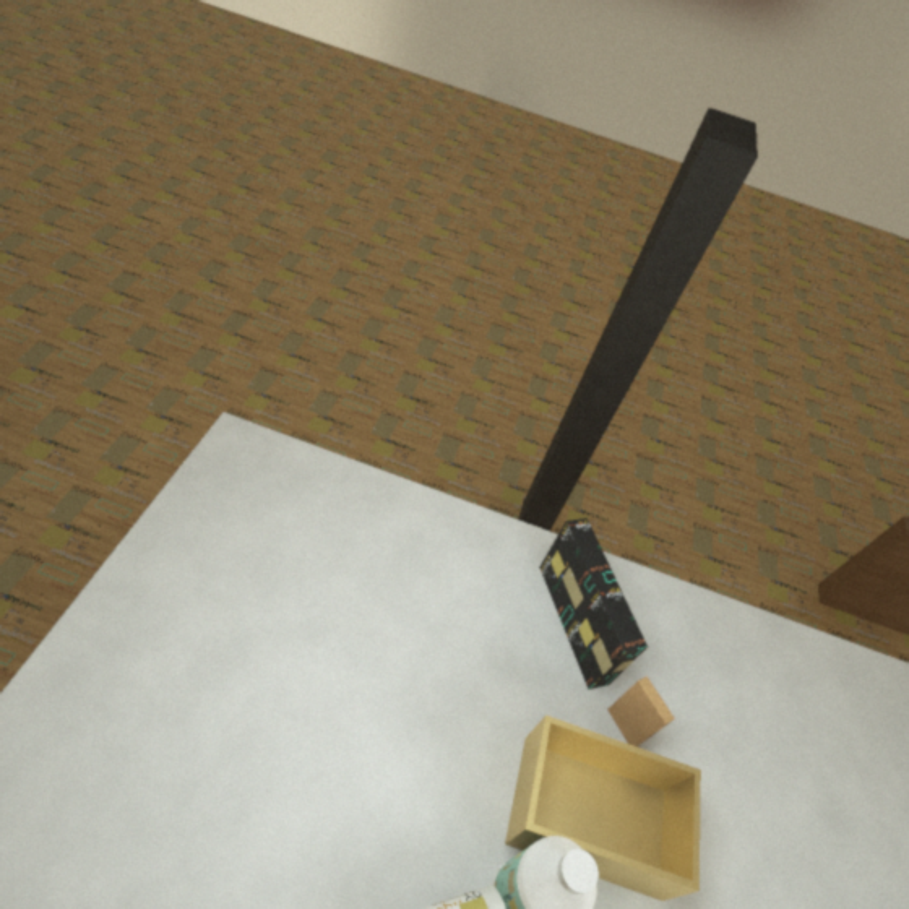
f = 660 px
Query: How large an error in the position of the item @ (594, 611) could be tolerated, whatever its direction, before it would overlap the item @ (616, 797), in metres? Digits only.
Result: 0.082
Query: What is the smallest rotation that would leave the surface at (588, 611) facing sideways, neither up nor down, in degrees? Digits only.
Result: 0
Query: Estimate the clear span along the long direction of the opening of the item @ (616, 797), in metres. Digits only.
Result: 0.160
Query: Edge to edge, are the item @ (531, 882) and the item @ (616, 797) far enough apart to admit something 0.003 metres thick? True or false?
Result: true
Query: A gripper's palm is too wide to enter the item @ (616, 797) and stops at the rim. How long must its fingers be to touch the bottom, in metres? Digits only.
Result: 0.075
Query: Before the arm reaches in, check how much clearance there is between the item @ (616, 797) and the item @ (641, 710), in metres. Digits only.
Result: 0.029
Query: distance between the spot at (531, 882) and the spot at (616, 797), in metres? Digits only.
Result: 0.210
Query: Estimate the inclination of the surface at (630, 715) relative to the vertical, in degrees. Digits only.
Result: 0
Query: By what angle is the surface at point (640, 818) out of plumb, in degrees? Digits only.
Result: 90
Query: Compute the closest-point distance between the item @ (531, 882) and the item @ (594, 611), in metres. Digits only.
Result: 0.204
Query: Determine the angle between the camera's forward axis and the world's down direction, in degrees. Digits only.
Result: 41
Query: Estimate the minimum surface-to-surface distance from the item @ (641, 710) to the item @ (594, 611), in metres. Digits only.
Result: 0.024
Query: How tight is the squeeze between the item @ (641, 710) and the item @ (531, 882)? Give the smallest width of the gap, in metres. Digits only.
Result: 0.173
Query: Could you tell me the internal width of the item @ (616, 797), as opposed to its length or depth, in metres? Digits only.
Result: 0.100
